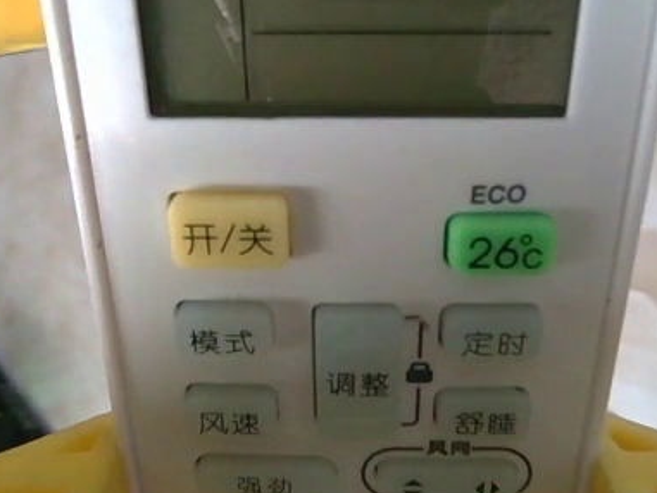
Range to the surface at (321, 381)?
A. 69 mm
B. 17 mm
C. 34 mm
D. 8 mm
A. 69 mm
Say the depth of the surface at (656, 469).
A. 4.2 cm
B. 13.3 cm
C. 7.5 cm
C. 7.5 cm
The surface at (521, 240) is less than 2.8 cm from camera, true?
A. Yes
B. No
B. No
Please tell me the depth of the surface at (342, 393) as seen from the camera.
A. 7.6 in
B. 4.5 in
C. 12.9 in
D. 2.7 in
D. 2.7 in
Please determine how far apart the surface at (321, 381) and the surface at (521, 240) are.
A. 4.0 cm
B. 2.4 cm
B. 2.4 cm
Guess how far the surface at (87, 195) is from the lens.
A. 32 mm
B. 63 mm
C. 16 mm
B. 63 mm
